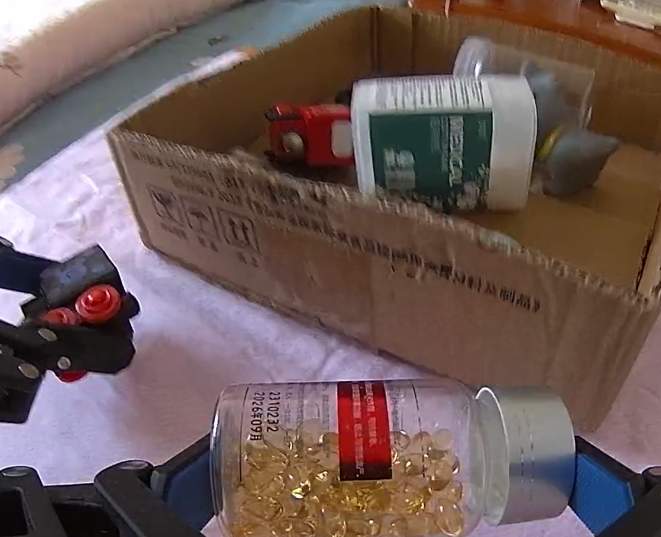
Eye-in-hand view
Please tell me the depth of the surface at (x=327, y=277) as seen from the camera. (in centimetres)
About 21.2 centimetres.

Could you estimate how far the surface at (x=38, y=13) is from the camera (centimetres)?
It's 72.7 centimetres away.

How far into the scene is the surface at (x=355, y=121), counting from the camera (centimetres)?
About 23.8 centimetres.

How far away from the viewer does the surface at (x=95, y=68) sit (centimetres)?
Close to 75.4 centimetres.

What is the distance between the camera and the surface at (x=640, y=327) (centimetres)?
About 14.0 centimetres.

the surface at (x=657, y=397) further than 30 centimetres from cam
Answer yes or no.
No.

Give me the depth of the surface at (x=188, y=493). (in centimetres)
The surface at (x=188, y=493) sits about 10.4 centimetres away.

